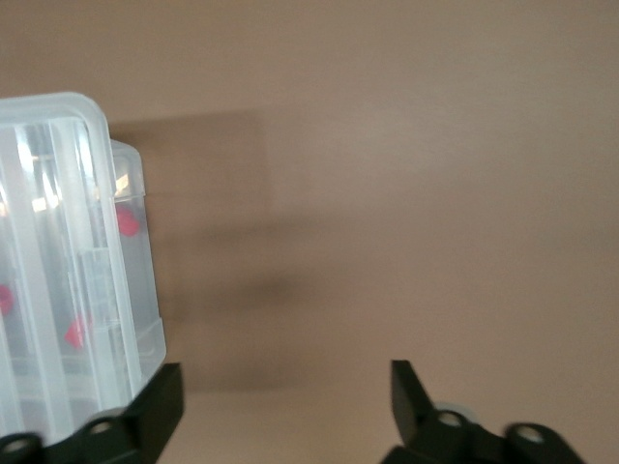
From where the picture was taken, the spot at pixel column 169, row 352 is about 56.7 centimeters away.
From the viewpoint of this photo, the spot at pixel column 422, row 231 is 51.8 centimeters away.
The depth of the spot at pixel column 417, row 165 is 50.4 centimeters.
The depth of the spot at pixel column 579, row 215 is 49.5 centimeters.
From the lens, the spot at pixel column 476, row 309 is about 52.6 centimeters away.
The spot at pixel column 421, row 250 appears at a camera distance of 52.2 centimeters.
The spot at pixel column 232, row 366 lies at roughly 56.4 centimeters from the camera.
